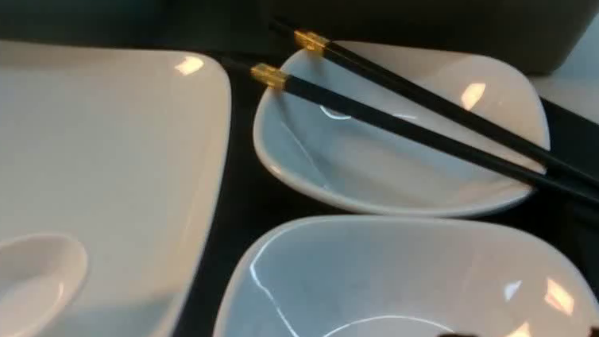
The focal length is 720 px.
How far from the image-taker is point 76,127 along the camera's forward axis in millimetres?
365

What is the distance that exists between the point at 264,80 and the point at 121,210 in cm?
10.0

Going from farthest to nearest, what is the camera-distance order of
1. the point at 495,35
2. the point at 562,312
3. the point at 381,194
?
the point at 495,35 → the point at 381,194 → the point at 562,312

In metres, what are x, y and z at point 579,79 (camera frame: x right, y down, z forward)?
(0.167, -0.053, 0.443)

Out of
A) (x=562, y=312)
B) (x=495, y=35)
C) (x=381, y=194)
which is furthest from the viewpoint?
(x=495, y=35)

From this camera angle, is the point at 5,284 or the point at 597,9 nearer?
the point at 5,284

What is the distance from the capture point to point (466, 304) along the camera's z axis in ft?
0.918

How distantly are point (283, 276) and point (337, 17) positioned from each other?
169mm

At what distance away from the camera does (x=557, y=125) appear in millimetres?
366

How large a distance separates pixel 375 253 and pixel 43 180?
0.159 metres

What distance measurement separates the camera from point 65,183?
333mm

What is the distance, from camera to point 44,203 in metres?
0.322

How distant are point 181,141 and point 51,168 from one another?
63 millimetres

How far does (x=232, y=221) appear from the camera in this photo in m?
0.325

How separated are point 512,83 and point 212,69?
152 millimetres

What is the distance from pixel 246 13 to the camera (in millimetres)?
470

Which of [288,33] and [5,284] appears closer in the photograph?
[5,284]

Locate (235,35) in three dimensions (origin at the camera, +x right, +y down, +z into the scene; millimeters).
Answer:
(-39, -82, 446)

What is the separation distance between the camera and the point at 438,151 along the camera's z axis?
1.222 ft

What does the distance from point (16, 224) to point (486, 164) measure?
211 mm

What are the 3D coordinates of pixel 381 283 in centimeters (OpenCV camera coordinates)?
(3.3, 4.6, 28.6)

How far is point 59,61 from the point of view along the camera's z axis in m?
0.392

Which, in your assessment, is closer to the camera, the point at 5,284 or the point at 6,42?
the point at 5,284
